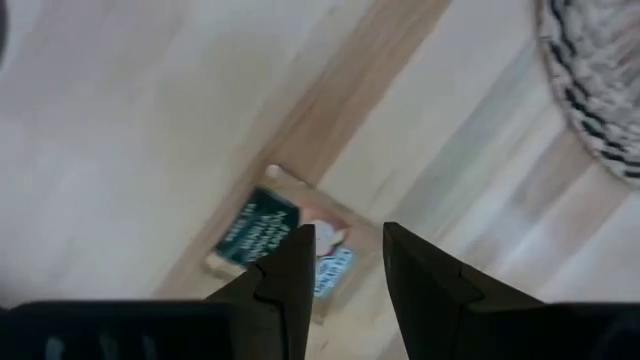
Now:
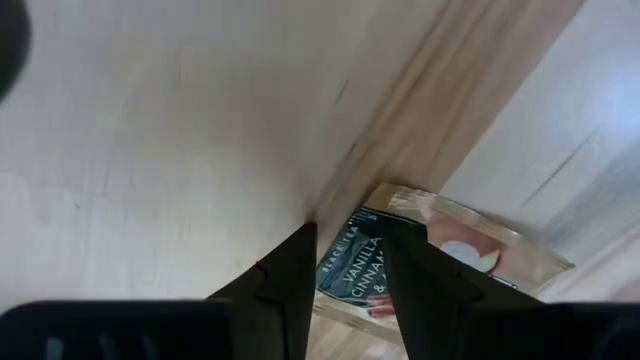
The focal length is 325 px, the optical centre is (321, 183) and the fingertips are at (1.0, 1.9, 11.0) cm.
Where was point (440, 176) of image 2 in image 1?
[317, 172]
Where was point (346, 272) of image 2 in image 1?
[243, 241]
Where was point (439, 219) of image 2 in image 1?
[308, 203]
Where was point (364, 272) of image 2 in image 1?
[257, 242]
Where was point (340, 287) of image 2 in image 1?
[237, 254]
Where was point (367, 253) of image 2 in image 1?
[260, 227]
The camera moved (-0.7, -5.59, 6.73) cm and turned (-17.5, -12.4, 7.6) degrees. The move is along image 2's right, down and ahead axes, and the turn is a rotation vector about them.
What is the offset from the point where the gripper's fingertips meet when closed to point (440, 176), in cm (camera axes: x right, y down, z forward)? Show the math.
In image 1: (317, 172)
Lens distortion: small
Corrected for the turn = (317, 172) rotated by (17.5, 12.4, -7.6) degrees = (382, 63)
Disparity in y = 63 - 176 = -113 px
Pixels from centre = 63 - 183 = -120 px
Depth = (focal length * move down - pixels from centre * move ahead) / disparity = (325 * (-5.59) - (-120) * 6.73) / (-113) = (-1816.75 - (-807.6)) / (-113) = -1009.15 / (-113) = 8.9 cm
Right of the camera = (x - centre x) * depth / focal length = (440 - 321) * 8.9 / 325 = 3.3 cm
Down from the camera = (y - centre y) * depth / focal length = (176 - 183) * 8.9 / 325 = -0.2 cm
Offset = (right, down, depth) - fingertips = (3.3, -0.2, 8.9) - (1.0, 1.9, 11.0) = (2.3, -2.1, -2.1) cm
Is that point where the fingertips would close? no
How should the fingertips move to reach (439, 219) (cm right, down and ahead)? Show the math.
In image 1: (308, 203)
Lens distortion: small
Corrected for the turn = (308, 203) rotated by (17.5, 12.4, -7.6) degrees = (376, 98)
Disparity in y = 98 - 219 = -121 px
Pixels from centre = 98 - 183 = -85 px
Depth = (focal length * move down - pixels from centre * move ahead) / disparity = (325 * (-5.59) - (-85) * 6.73) / (-121) = (-1816.75 - (-572.05)) / (-121) = -1244.7 / (-121) = 10.3 cm
Right of the camera = (x - centre x) * depth / focal length = (439 - 321) * 10.3 / 325 = 3.7 cm
Down from the camera = (y - centre y) * depth / focal length = (219 - 183) * 10.3 / 325 = 1.1 cm
Offset = (right, down, depth) - fingertips = (3.7, 1.1, 10.3) - (1.0, 1.9, 11.0) = (2.7, -0.8, -0.7) cm
Is that point where the fingertips would close? maybe
